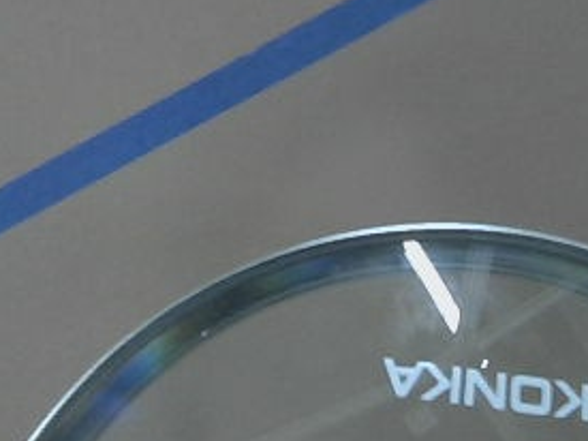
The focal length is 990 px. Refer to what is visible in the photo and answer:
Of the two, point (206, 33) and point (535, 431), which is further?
point (206, 33)

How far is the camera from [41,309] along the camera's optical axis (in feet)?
0.82

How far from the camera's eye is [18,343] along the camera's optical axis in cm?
24.9

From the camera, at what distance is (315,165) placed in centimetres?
24.4

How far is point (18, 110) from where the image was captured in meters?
0.25

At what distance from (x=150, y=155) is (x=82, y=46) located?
32 millimetres

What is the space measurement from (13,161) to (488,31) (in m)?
0.12

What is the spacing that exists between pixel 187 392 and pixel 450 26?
0.353 ft

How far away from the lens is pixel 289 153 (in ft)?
0.80

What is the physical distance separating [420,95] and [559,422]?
8.6 centimetres

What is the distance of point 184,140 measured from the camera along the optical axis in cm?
24.8

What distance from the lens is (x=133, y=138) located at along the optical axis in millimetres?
249

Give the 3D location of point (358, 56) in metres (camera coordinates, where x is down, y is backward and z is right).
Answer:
(-0.040, -0.244, 0.016)

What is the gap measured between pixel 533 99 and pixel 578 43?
0.059ft

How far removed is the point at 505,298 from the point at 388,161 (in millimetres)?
52

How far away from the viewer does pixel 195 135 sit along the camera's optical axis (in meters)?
0.25

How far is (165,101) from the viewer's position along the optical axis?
249mm

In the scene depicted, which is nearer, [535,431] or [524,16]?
[535,431]

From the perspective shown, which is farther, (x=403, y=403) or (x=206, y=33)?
(x=206, y=33)

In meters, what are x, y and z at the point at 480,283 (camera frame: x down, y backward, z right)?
(0.013, -0.207, 0.039)

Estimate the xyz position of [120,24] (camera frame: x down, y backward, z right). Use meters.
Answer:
(-0.048, -0.252, -0.042)
